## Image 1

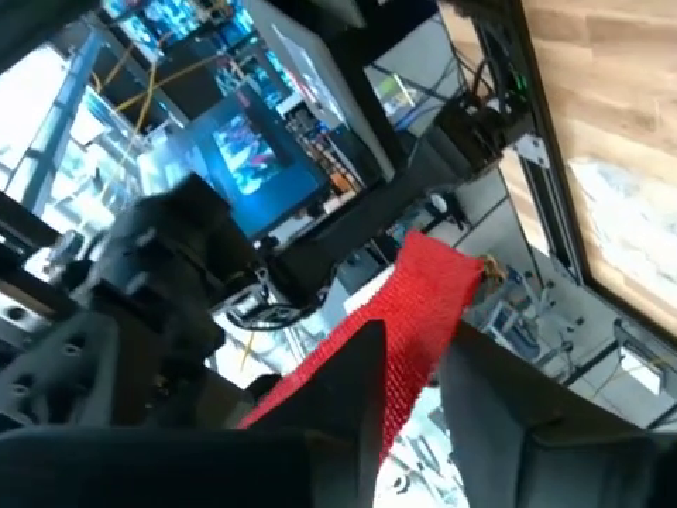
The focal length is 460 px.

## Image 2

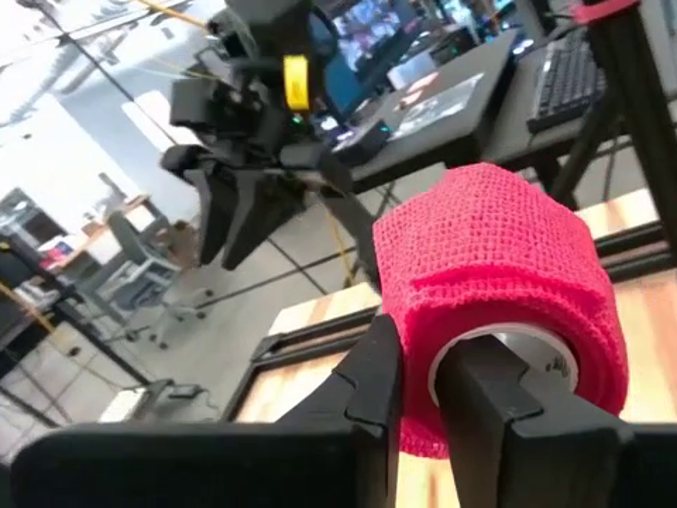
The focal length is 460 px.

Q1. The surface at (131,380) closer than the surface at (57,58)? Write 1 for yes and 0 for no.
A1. 1

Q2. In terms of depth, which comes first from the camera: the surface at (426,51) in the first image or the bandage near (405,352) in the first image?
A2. the bandage near (405,352) in the first image

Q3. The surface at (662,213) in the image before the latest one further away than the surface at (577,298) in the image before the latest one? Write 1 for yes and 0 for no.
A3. 0

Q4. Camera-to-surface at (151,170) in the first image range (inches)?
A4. 53.0 inches

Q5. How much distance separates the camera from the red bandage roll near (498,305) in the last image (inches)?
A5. 3.5 inches

